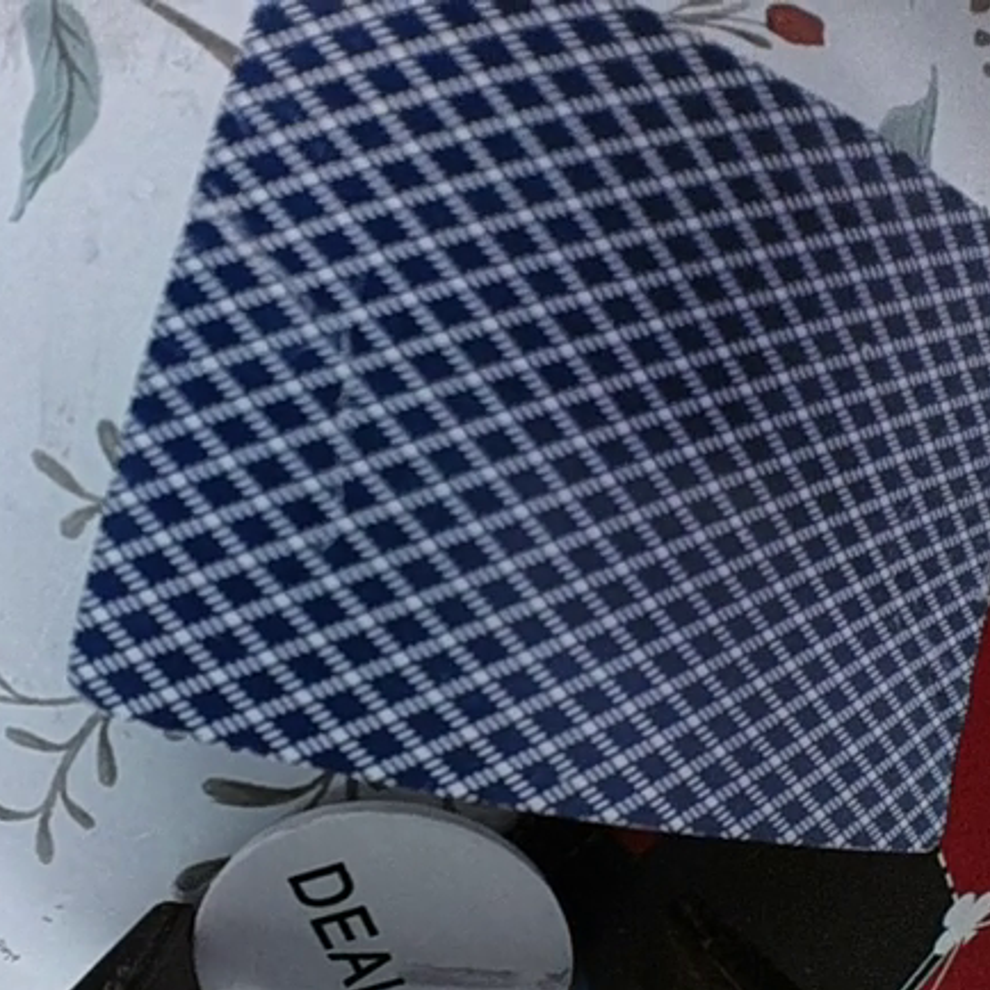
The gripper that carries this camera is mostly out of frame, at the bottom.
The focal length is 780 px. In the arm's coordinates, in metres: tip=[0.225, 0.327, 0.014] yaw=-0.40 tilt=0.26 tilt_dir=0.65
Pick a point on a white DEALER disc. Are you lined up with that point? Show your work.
White DEALER disc: at (384, 947)
Where the gripper would land: (426, 940)
Error right in the image ≈ -0.006 m
Error up in the image ≈ 0.006 m
Image right, in the arm's axes = (cos(yaw), sin(yaw)) = (cos(-0.40), sin(-0.40)) = (0.921, -0.389)
Image up, in the arm's axes = (-sin(yaw), cos(yaw)) = (0.389, 0.921)
Move = error right * image right + error up * image up = -0.006 * (0.921, -0.389) + 0.006 * (0.389, 0.921) = (-0.003, 0.008) m
Target = tip + move = (0.225, 0.327) + (-0.003, 0.008) = (0.222, 0.335) m
Distance to move = sqrt((-0.003)^2 + 0.008^2) = 0.009 m
Lined up (within 0.02 m)? 0.009 < 0.02, so yes
